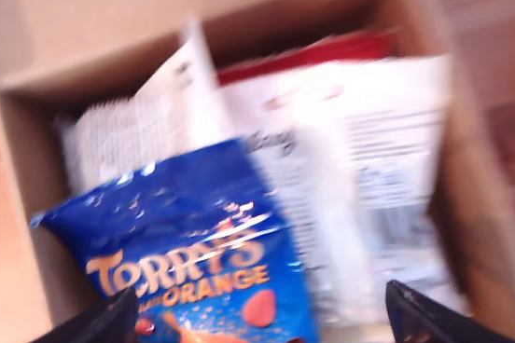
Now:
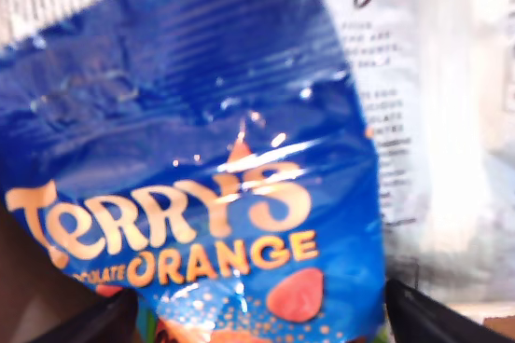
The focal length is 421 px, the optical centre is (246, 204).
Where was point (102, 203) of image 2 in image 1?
[148, 262]
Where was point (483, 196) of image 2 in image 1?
[357, 251]
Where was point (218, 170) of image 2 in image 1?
[214, 236]
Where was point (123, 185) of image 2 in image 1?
[162, 250]
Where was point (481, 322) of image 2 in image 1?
[375, 332]
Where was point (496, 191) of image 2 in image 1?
[363, 248]
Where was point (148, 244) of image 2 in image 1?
[175, 283]
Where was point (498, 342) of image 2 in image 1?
on the gripper
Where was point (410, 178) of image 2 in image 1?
[317, 243]
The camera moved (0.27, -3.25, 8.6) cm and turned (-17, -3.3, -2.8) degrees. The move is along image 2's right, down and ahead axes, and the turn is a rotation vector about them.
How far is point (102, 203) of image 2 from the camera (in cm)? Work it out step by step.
Same point in image 1: (148, 262)
Lens distortion: small
Without the rotation = (148, 262) rotated by (17, 3.3, 2.8) degrees = (173, 132)
Disparity in x = 173 − 102 = 71 px
Pixels from centre = 173 − 246 = -73 px
Depth = (focal length × move right − pixels from centre × move ahead) ÷ disparity = (421 × 0.27 − (-73) × 8.6) ÷ 71 = (113.67 − (-627.8)) ÷ 71 = 741.47 ÷ 71 = 10.4 cm
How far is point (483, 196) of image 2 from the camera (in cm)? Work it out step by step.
Same point in image 1: (357, 251)
Lens distortion: small
Without the rotation = (357, 251) rotated by (17, 3.3, 2.8) degrees = (385, 131)
Disparity in x = 385 − 483 = -98 px
Pixels from centre = 385 − 246 = 139 px
Depth = (focal length × move right − pixels from centre × move ahead) ÷ disparity = (421 × 0.27 − 139 × 8.6) ÷ (-98) = (113.67 − 1195.4) ÷ (-98) = -1081.73 ÷ (-98) = 11.0 cm
